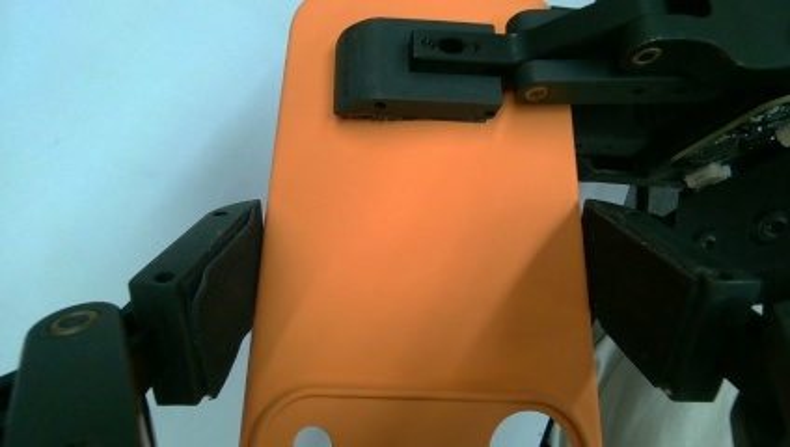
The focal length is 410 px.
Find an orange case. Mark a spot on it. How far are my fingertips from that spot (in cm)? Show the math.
Where the fingertips would meet: at (431, 230), depth ≈ 11.2 cm
Orange case: at (423, 334), depth ≈ 8.3 cm
Forward = object depth - fingertip depth = 8.3 - 11.2 = -2.9 cm
Right of the fingertips ≈ -0.4 cm
Down from the fingertips ≈ 2.1 cm
Distance = √(forward² + right² + down²) = √((-2.9)² + (-0.4)² + 2.1²) = 3.6 cm
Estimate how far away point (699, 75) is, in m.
0.091
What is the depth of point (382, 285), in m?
0.085
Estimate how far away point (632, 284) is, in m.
0.078
